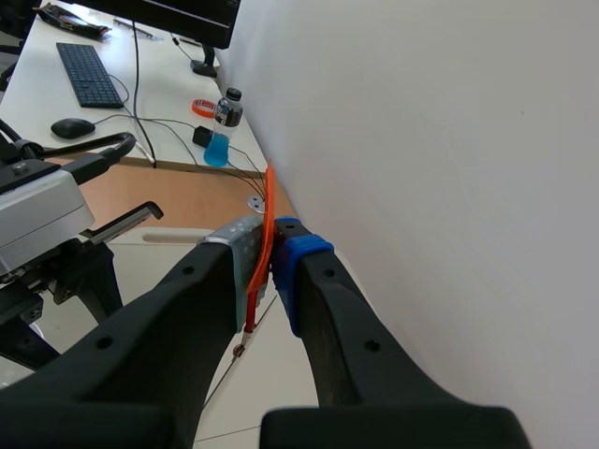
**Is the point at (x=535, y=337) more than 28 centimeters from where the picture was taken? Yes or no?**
yes

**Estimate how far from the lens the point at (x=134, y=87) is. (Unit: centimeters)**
116.8 centimeters

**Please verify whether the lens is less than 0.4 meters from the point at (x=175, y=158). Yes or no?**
no

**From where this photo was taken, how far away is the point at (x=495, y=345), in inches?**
21.5 inches

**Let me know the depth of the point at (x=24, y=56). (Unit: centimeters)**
106.9 centimeters

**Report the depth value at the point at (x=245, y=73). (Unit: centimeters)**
137.4 centimeters

